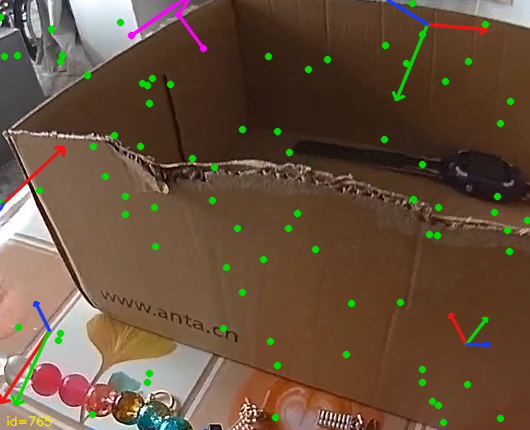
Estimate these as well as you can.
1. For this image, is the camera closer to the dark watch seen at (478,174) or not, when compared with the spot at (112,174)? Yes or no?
No
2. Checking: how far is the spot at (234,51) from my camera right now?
36.0 centimeters
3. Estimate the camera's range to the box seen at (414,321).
16.8 centimeters
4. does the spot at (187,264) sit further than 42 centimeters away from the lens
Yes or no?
No
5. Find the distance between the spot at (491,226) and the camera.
13.1 centimeters
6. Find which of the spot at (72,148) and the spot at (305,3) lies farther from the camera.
The spot at (305,3)
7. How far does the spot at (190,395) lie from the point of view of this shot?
22.8 centimeters
